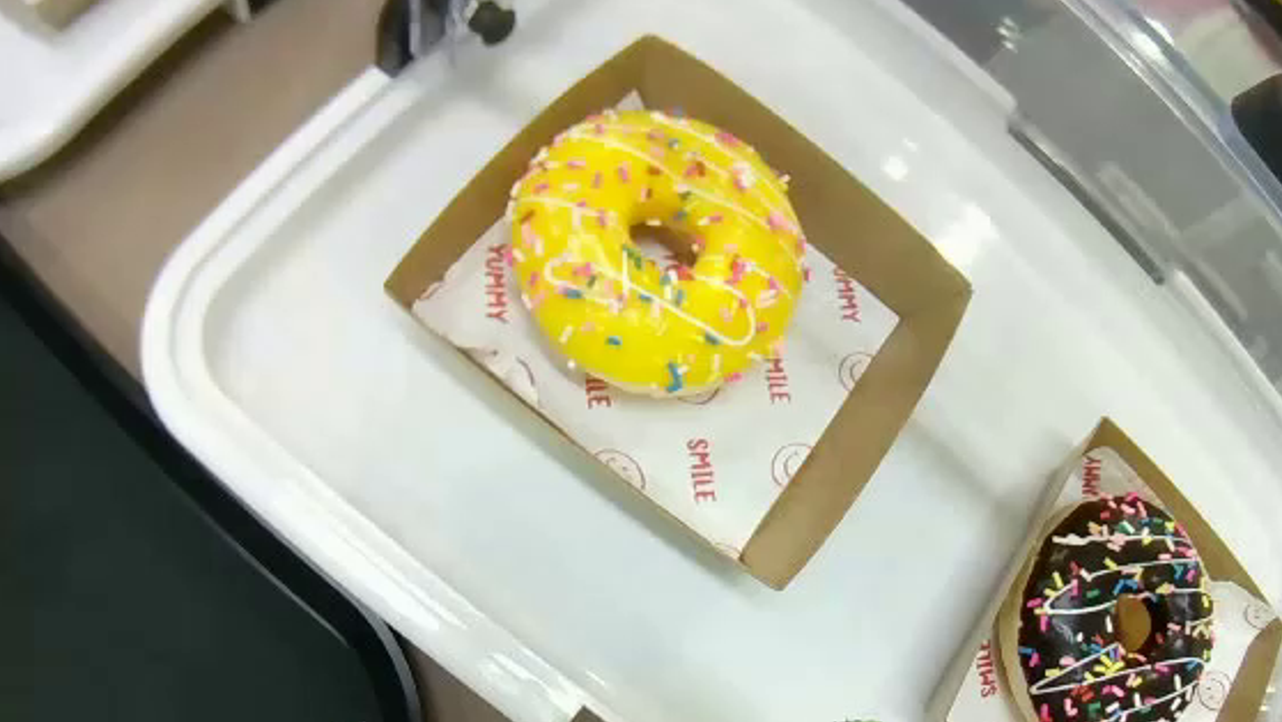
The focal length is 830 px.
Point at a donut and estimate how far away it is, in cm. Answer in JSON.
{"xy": [655, 327], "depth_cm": 23.2}
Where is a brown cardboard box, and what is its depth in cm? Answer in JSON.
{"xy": [851, 224], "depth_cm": 27.1}
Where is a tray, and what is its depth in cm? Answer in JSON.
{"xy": [366, 440], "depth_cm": 23.9}
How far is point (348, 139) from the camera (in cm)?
23.7
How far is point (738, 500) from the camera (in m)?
0.261
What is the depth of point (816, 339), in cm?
28.0
